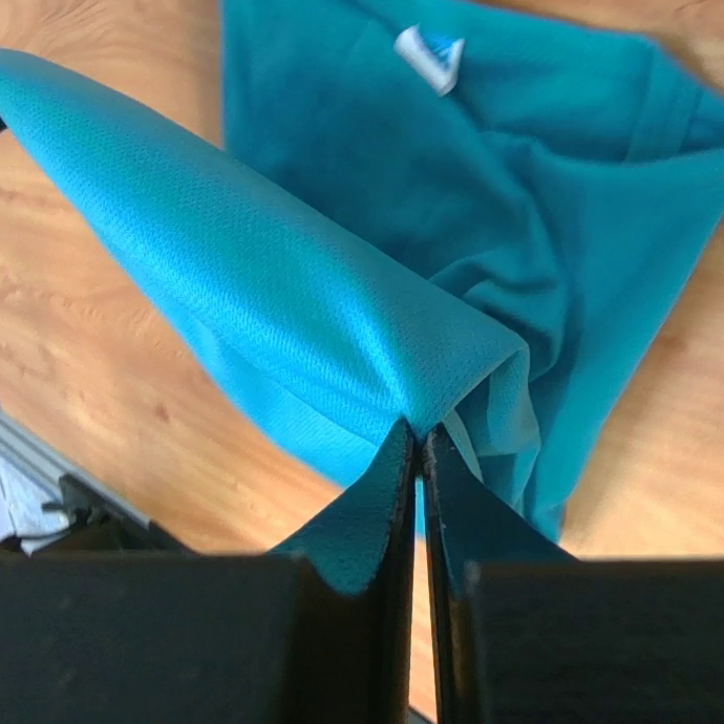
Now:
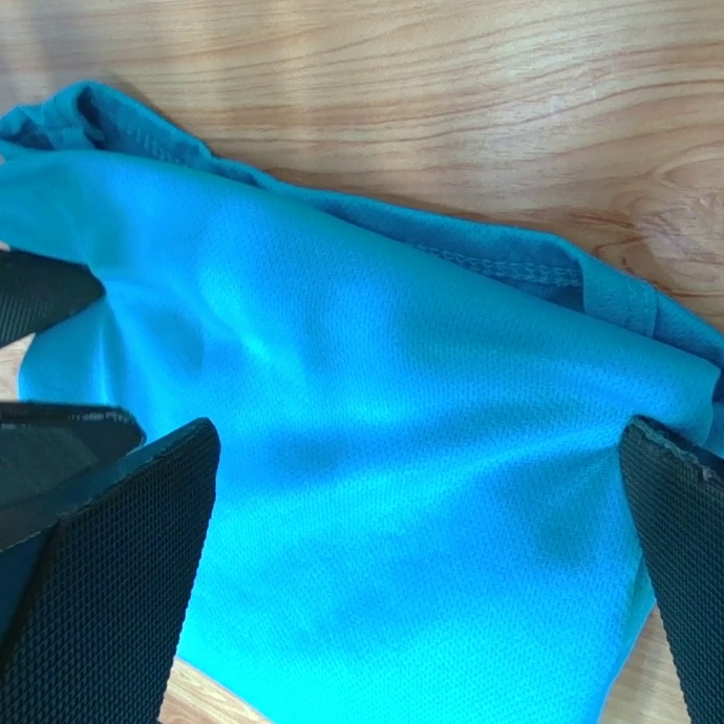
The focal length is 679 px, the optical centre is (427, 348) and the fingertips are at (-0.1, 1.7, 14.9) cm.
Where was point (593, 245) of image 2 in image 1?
[676, 7]
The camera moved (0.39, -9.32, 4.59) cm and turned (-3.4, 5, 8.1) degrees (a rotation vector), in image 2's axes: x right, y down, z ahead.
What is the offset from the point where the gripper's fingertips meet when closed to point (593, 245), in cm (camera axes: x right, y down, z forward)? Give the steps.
Match in image 1: (676, 7)
Lens distortion: small
With the camera's turn undone = (676, 7) rotated by (3.4, -5, -8.1) degrees = (565, -64)
Shift in y = -64 - 245 = -309 px
Pixels from centre = -64 - 348 = -412 px
Depth = (focal length * move down - pixels from centre * move ahead) / shift = (679 * (-9.32) - (-412) * 4.59) / (-309) = (-6328.28 - (-1891.08)) / (-309) = -4437.2 / (-309) = 14.4 cm
Right of the camera = (x - centre x) * depth / focal length = (593 - 427) * 14.4 / 679 = 3.5 cm
Down from the camera = (y - centre y) * depth / focal length = (245 - 348) * 14.4 / 679 = -2.2 cm
From the fingertips = (right, down, depth) - fingertips = (3.5, -2.2, 14.4) - (-0.1, 1.7, 14.9) = (3.6, -3.9, -0.5) cm
Between the fingers? no
